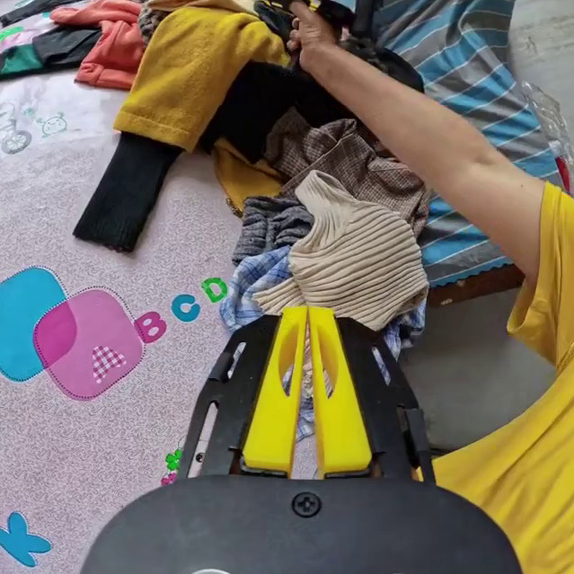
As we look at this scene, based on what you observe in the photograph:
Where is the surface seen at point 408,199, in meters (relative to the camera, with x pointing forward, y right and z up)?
(0.773, 0.405, 0.303)

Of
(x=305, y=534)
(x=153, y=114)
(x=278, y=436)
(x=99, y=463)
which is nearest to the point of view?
(x=305, y=534)

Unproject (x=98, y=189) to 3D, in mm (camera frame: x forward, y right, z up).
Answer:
(342, -316, 170)

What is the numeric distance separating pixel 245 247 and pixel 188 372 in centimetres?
25.8

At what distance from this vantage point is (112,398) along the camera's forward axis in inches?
11.34

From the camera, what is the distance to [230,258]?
48.8 cm

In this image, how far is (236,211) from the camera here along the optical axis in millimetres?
524

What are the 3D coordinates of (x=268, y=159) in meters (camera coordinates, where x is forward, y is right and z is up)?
(0.581, -0.048, 0.314)

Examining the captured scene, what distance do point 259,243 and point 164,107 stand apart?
327 mm

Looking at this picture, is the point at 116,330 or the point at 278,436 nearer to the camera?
the point at 278,436

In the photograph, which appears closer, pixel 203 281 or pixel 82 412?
pixel 82 412

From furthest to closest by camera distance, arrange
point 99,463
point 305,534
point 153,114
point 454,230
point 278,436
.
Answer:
1. point 454,230
2. point 153,114
3. point 99,463
4. point 278,436
5. point 305,534

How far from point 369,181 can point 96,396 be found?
34.22 inches

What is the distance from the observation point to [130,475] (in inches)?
10.14

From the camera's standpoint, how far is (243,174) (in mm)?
557

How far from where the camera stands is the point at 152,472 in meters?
0.278

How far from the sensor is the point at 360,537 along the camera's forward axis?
34mm

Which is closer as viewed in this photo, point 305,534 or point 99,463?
point 305,534

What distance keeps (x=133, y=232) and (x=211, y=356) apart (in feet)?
0.795

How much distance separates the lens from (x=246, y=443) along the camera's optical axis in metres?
0.062

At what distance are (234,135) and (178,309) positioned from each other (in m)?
0.386

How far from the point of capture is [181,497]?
0.139 feet

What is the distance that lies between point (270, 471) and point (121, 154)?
0.532 m
